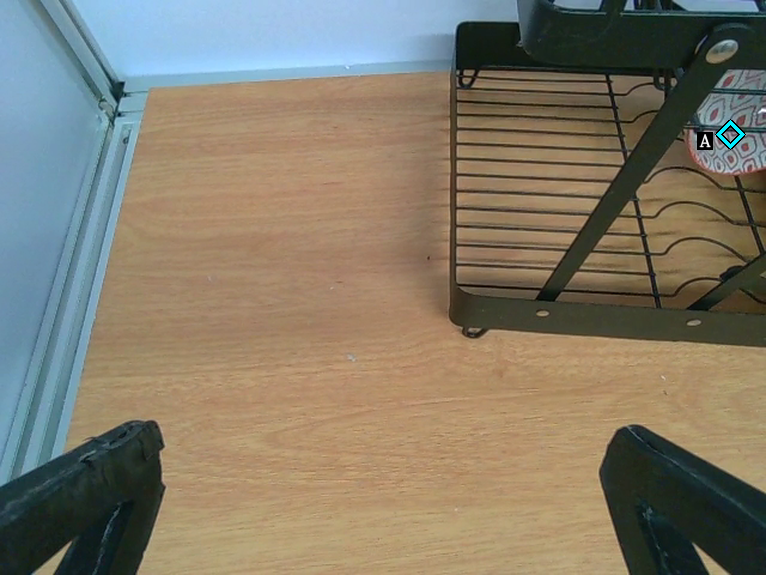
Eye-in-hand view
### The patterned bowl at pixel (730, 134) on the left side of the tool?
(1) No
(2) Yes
(1)

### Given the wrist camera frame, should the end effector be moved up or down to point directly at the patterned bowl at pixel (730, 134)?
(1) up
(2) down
(1)

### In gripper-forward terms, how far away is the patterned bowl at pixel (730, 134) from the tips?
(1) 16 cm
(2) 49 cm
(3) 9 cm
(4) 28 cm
(4)

